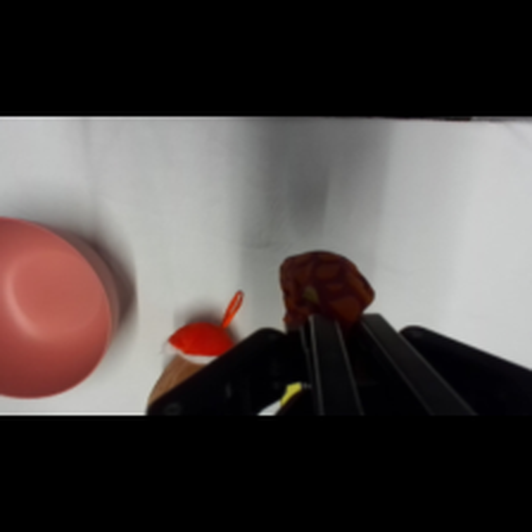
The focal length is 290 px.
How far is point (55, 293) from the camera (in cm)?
31.4
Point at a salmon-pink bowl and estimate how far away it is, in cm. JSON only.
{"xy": [58, 298], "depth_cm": 31.6}
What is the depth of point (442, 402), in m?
0.072
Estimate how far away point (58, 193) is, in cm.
29.3
